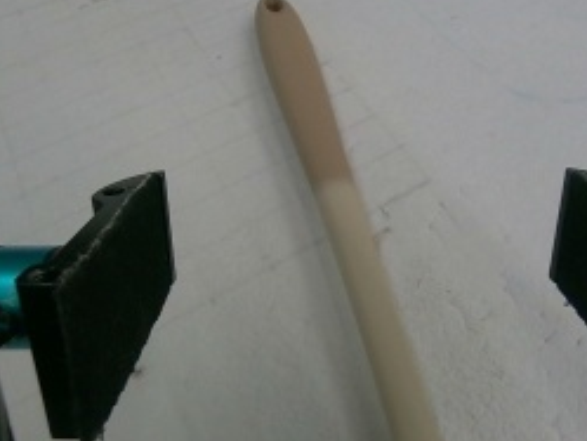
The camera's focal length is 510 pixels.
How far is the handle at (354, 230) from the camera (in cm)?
19.4
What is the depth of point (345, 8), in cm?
26.4
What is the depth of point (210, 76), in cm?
23.8
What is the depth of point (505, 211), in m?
0.196
